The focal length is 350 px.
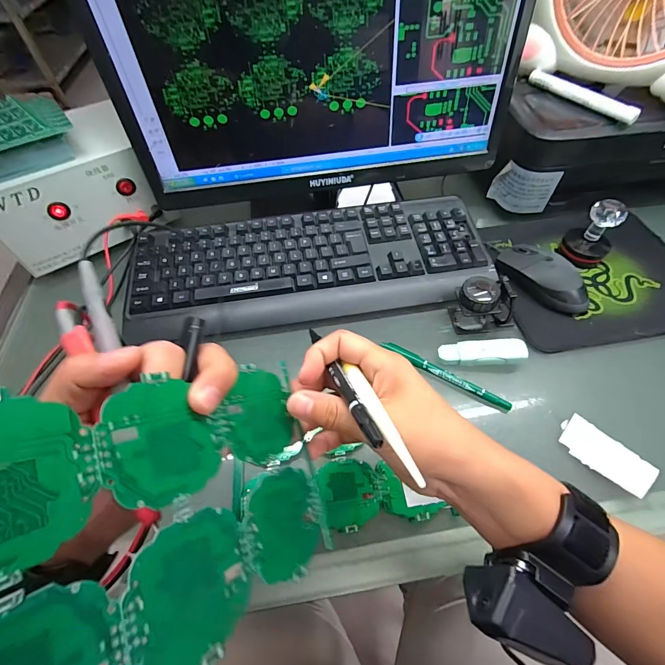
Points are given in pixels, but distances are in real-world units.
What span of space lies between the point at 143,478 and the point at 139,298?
0.315m

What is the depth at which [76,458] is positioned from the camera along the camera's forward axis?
124 millimetres

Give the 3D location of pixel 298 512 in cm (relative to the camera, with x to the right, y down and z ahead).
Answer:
(-2.0, 10.4, 20.4)

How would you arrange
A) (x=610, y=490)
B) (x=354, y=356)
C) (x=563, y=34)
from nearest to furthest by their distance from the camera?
(x=354, y=356)
(x=610, y=490)
(x=563, y=34)

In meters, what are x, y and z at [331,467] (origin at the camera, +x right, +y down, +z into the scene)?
(-0.001, 0.119, 0.309)

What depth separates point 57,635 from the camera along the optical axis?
106 mm

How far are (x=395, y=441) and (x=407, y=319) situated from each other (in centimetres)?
25.8

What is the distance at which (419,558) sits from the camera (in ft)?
0.944

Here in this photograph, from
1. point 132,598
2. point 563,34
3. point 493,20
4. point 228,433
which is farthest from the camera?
point 563,34

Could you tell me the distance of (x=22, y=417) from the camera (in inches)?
4.54

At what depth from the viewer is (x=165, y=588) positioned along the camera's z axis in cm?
13.5

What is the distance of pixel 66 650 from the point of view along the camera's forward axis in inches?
4.21

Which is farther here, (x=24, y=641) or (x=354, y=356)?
(x=354, y=356)

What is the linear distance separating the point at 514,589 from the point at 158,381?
0.676 feet

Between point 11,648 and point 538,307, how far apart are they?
0.476 metres

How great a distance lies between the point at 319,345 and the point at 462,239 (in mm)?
300

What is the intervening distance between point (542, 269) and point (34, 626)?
0.477 meters

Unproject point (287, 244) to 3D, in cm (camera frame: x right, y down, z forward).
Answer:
(-5.6, -10.9, 43.8)

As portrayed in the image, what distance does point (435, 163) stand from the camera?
1.518ft

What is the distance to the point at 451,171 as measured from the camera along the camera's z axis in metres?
0.480

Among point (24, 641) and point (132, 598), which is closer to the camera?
point (24, 641)

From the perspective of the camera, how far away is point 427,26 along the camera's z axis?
360 millimetres

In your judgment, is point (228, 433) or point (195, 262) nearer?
point (228, 433)
